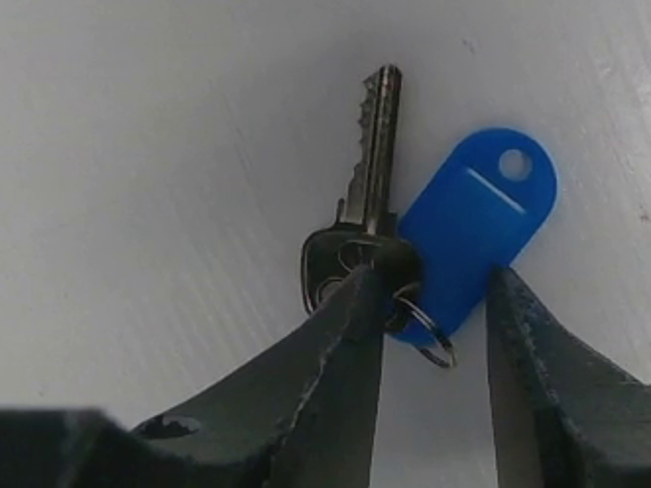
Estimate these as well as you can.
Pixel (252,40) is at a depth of 14.9 cm.
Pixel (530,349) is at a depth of 9.7 cm.
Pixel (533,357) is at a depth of 9.4 cm.
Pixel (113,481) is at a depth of 3.7 cm.
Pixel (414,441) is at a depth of 16.0 cm.
